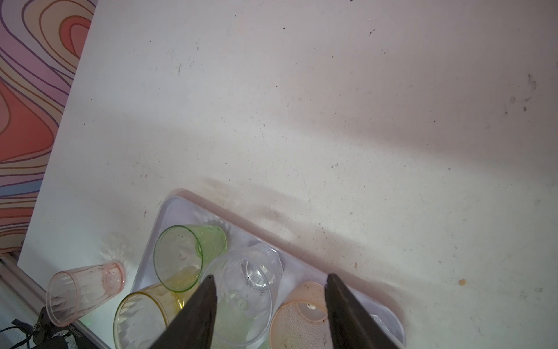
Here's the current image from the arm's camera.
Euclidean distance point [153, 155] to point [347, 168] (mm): 344
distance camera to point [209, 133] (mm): 340
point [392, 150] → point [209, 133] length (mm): 282
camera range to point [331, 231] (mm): 268
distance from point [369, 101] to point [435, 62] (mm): 91
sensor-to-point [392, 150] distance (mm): 259
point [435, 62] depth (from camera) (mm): 258
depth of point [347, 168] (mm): 272
